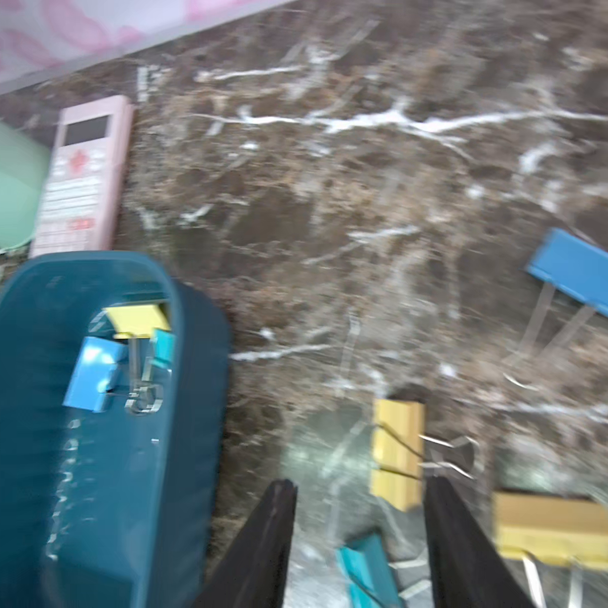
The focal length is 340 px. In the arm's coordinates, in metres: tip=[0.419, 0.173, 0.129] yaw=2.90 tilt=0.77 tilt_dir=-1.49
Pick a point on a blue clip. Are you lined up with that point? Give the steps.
Blue clip: pixel (375, 568)
Spot straight below the gripper: (406, 452)
Error right in the picture ≈ -0.020 m
Error up in the picture ≈ -0.056 m
Picture right, in the arm's axes = (cos(yaw), sin(yaw)) = (cos(2.90), sin(2.90)) = (-0.971, 0.239)
Picture up, in the arm's axes = (-sin(yaw), cos(yaw)) = (-0.239, -0.971)
Move = error right * picture right + error up * picture up = -0.020 * (-0.971, 0.239) + (-0.056) * (-0.239, -0.971) = (0.033, 0.050) m
Goal = tip + move = (0.419, 0.173) + (0.033, 0.050) = (0.452, 0.223) m
Distance to move = sqrt(0.033^2 + 0.050^2) = 0.060 m
Lined up (within 0.02 m)? 0.060 >= 0.02, so no
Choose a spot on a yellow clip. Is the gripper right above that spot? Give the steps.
Yellow clip: pixel (565, 530)
Spot straight below the gripper: (406, 452)
Error right in the picture ≈ 0.072 m
Error up in the picture ≈ -0.029 m
Picture right, in the arm's axes = (cos(yaw), sin(yaw)) = (cos(2.90), sin(2.90)) = (-0.971, 0.239)
Picture up, in the arm's axes = (-sin(yaw), cos(yaw)) = (-0.239, -0.971)
Move = error right * picture right + error up * picture up = 0.072 * (-0.971, 0.239) + (-0.029) * (-0.239, -0.971) = (-0.063, 0.045) m
Goal = tip + move = (0.419, 0.173) + (-0.063, 0.045) = (0.356, 0.218) m
Distance to move = sqrt((-0.063)^2 + 0.045^2) = 0.077 m
Lined up (within 0.02 m)? 0.077 >= 0.02, so no
